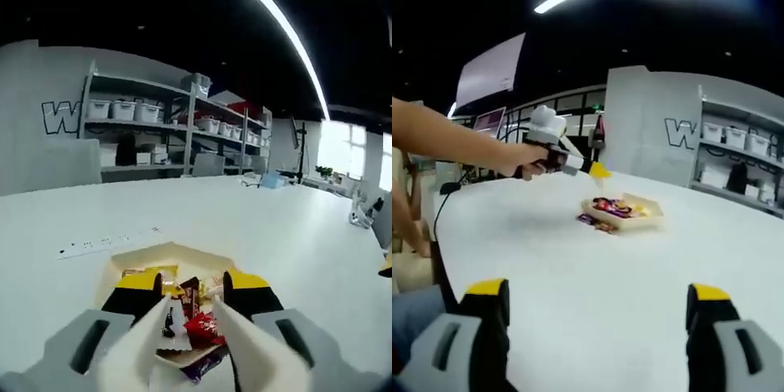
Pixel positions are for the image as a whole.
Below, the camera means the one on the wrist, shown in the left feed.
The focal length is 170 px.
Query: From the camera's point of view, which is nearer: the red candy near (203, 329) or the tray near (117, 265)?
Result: the red candy
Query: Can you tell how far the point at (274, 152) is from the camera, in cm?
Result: 528.1cm
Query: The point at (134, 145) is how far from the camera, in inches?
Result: 95.8in
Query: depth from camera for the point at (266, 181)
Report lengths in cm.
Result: 113.2cm
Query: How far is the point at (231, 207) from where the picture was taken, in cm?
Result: 63.0cm
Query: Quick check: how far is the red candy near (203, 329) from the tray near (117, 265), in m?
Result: 0.167m
